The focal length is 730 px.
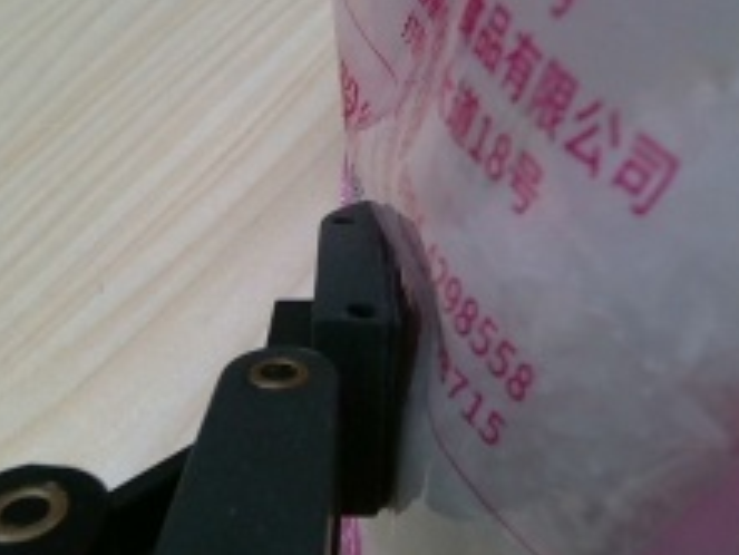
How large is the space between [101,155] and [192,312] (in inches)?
2.48

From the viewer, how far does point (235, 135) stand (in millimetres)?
193

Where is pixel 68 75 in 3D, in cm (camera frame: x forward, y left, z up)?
(22.1, 9.2, 6.2)

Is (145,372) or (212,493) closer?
(212,493)

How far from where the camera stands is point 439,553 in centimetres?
8.0

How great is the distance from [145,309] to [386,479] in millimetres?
97

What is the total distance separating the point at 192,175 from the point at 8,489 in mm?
132

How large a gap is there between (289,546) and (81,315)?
130 millimetres

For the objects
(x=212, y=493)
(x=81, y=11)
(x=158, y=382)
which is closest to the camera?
(x=212, y=493)

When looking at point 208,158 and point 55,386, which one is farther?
point 208,158

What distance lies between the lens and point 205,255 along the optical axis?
0.565 feet

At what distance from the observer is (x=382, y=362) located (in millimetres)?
84

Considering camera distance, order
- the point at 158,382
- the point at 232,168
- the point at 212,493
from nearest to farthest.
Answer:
1. the point at 212,493
2. the point at 158,382
3. the point at 232,168

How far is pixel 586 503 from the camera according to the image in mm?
64

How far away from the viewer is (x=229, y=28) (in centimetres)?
21.9

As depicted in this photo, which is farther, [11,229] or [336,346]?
[11,229]

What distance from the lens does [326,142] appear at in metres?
0.19

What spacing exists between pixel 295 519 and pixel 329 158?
0.13m

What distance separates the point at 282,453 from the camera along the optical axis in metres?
0.07

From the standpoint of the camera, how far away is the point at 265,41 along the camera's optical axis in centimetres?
21.3

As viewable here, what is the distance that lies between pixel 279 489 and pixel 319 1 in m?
0.19

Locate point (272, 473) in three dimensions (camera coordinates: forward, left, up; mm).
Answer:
(63, 8, -17)

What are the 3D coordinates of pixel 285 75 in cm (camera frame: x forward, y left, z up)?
(20.2, 2.3, 5.7)
